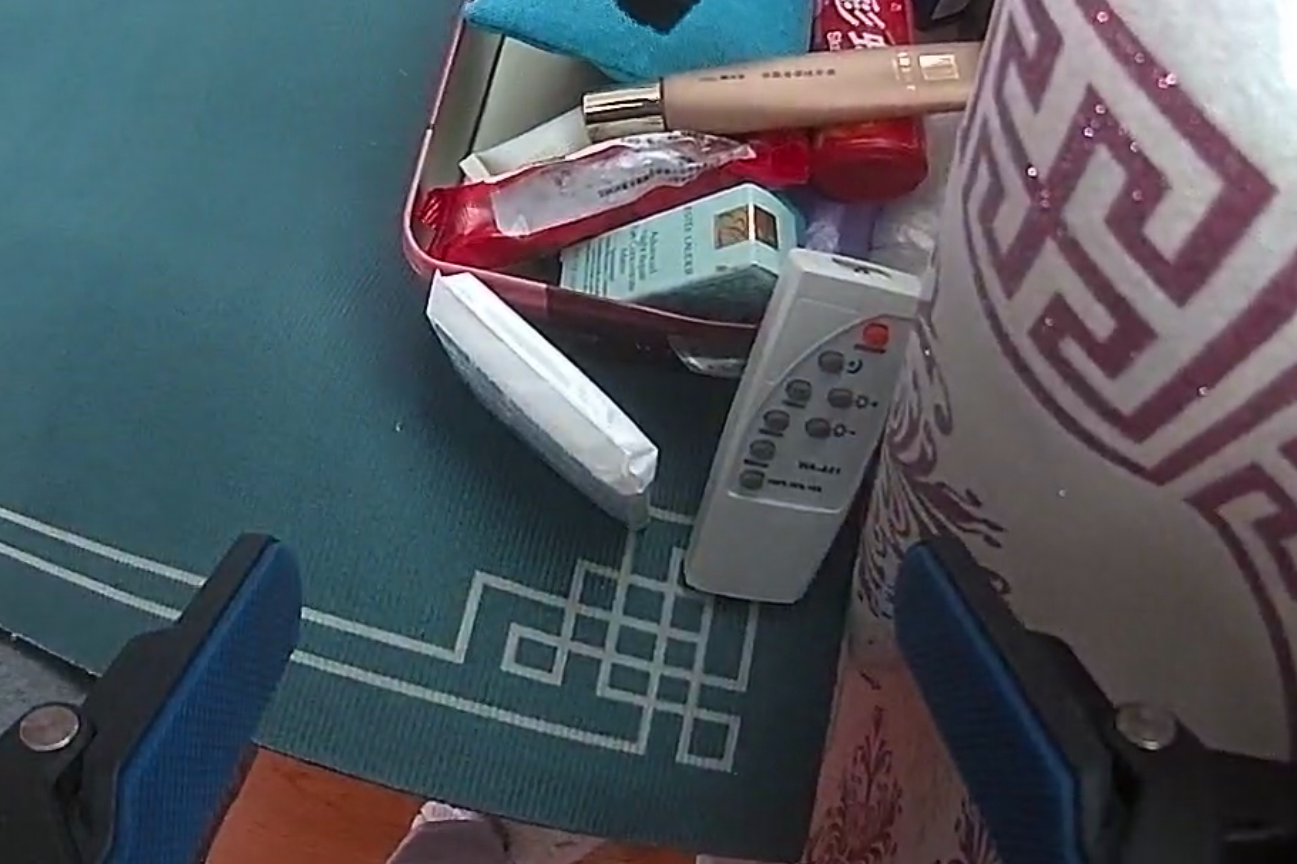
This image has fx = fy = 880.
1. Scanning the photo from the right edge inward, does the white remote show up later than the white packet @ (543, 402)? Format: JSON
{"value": "no"}
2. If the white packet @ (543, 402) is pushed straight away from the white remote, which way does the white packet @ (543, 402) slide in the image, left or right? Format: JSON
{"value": "left"}
